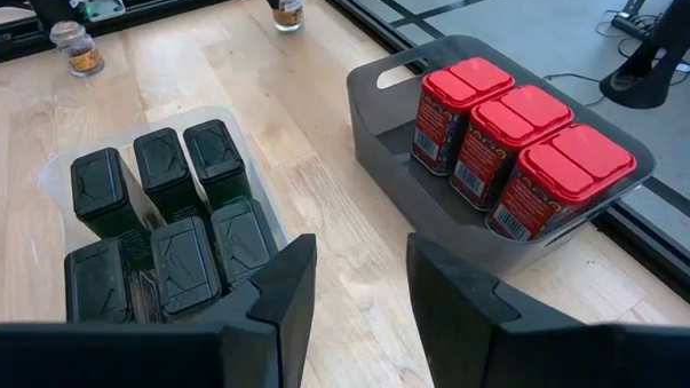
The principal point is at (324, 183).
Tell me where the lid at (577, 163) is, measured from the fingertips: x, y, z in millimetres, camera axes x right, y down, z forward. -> (152, -31, 126)
